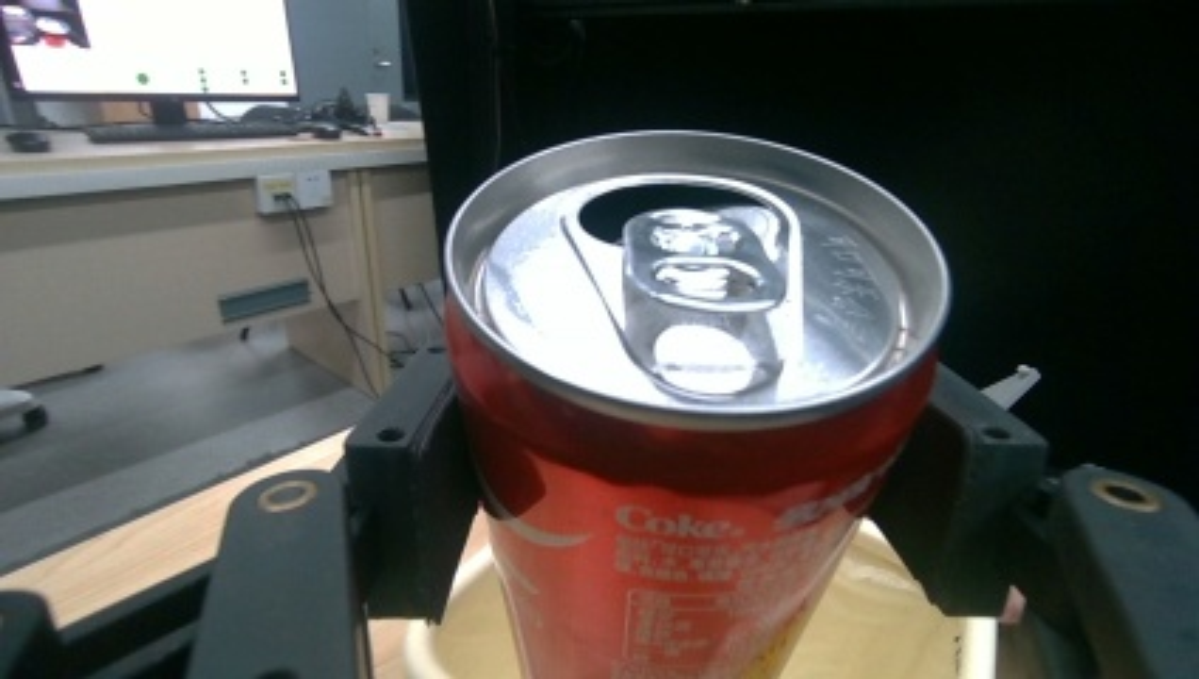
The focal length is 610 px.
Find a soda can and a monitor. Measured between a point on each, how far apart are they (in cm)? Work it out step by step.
Soda can: pixel (617, 403), depth ≈ 5.9 cm
Monitor: pixel (159, 52), depth ≈ 142.3 cm
Difference in the image plane ≈ 123.0 cm
Depth difference = 142.3 − 5.9 = 136.4 cm
Total distance = √(difference in the image plane² + depth difference²) = √(123.0² + 136.4²) = 183.7 cm
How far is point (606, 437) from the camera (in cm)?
6.1
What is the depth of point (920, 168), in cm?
86.6
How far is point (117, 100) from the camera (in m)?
1.402
